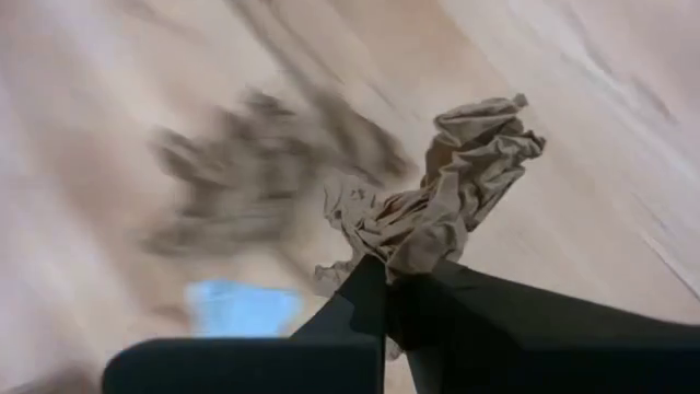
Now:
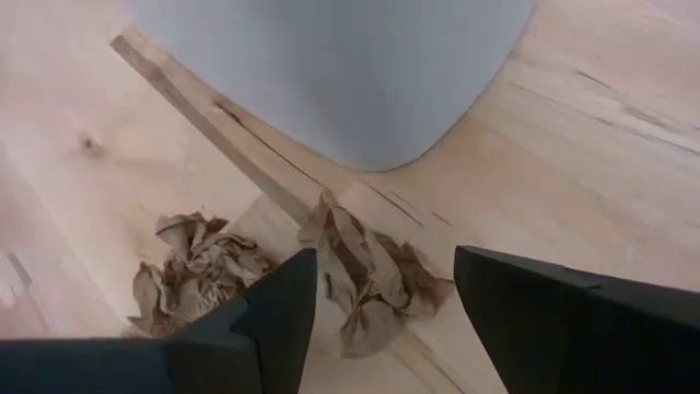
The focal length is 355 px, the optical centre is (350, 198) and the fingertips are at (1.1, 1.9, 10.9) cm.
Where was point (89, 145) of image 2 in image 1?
[134, 4]
